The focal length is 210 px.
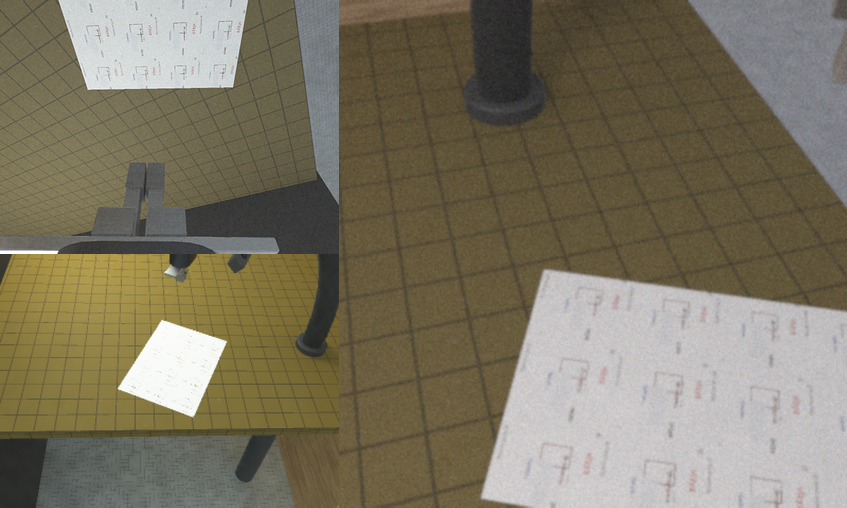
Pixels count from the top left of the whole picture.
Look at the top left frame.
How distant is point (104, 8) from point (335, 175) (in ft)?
7.70

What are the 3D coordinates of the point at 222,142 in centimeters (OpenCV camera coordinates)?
(13.1, 3.7, 50.9)

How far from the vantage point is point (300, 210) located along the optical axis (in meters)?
0.55

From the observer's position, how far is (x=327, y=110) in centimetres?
145.9

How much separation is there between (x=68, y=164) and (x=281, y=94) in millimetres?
568

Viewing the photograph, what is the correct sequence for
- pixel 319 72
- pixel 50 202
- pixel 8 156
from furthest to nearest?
pixel 319 72
pixel 50 202
pixel 8 156

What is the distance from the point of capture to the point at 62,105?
18.05 inches

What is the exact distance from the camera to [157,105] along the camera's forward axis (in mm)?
447

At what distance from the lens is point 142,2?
1.067 feet

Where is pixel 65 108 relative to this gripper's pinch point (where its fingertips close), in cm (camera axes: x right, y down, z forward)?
(-22.1, -6.9, 33.2)

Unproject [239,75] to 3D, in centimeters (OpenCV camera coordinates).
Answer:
(13.4, -9.9, 39.6)

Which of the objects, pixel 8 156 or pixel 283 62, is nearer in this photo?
pixel 283 62

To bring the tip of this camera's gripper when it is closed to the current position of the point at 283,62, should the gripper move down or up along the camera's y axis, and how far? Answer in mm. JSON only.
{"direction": "up", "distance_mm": 146}

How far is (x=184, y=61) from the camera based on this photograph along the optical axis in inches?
15.07

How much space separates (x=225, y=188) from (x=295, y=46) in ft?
1.42

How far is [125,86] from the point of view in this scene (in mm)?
422

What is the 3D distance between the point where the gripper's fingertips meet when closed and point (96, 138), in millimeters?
422

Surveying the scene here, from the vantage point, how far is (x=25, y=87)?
433 mm

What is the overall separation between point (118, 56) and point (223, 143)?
1.029 ft

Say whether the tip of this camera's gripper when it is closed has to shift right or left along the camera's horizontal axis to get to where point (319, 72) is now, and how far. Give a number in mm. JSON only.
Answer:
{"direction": "right", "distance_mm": 945}

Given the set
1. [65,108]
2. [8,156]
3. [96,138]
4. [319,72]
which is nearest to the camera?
[65,108]

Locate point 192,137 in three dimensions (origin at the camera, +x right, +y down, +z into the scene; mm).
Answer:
(56, 25, 503)

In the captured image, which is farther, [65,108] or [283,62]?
[65,108]

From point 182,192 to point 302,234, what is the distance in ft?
1.06

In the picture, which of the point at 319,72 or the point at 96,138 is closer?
the point at 96,138

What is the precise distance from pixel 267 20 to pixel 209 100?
0.562ft

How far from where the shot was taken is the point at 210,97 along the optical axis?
1.411 ft
